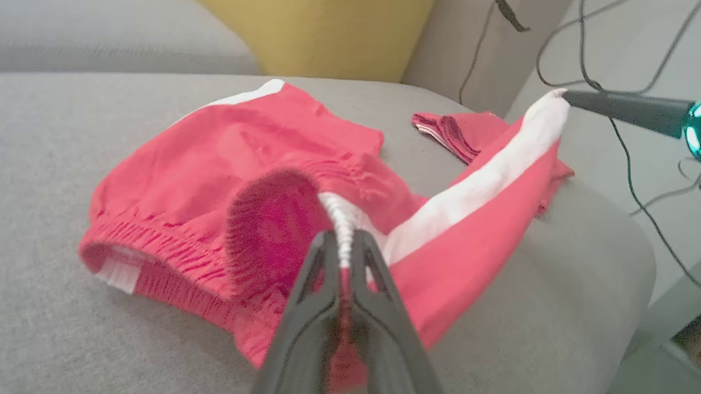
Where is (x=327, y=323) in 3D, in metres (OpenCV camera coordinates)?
(-0.004, 0.025, 0.076)

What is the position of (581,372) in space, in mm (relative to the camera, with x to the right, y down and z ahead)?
(176, 134, 296)

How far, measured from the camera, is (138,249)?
166 mm

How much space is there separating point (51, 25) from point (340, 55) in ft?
1.439

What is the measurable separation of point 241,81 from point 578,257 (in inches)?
16.27

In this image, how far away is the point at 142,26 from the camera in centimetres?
56.8

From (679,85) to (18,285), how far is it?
0.973 m

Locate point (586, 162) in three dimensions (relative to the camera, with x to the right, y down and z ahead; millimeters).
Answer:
(519, -76, 872)

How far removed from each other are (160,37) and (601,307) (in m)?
0.651

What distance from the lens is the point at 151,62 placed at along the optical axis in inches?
21.88

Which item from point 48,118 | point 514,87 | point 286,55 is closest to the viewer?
point 48,118

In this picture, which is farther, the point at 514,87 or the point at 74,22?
the point at 514,87

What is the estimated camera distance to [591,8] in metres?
0.801

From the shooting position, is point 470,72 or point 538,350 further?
point 470,72

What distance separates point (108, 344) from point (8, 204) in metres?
0.105

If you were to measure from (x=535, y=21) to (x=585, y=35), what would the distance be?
0.384ft

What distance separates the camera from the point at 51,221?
0.667 feet

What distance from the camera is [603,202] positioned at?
0.566m

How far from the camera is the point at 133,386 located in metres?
0.158

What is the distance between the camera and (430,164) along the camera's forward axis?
426mm

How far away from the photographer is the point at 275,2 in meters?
0.714

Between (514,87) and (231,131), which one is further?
(514,87)

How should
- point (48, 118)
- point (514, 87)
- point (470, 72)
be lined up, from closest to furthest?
point (48, 118)
point (470, 72)
point (514, 87)
